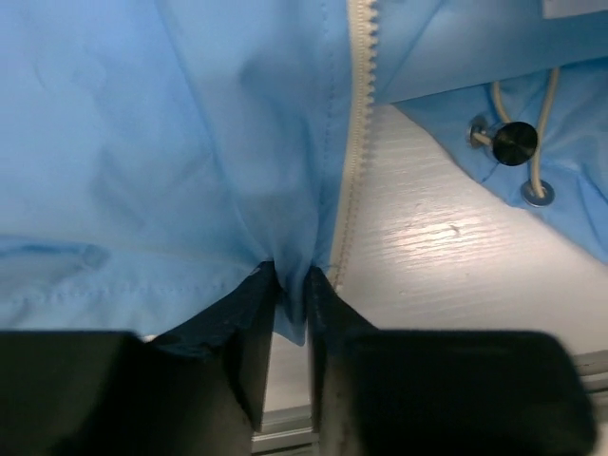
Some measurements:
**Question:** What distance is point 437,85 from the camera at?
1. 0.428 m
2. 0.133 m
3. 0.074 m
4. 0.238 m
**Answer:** 2.

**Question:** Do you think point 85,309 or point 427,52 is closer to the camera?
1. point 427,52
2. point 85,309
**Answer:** 1.

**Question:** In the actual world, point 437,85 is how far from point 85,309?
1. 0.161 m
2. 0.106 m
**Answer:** 1.

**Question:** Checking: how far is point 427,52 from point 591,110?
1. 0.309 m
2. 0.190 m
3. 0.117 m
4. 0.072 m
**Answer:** 4.

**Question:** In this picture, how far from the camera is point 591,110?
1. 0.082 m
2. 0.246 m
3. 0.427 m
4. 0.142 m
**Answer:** 4.

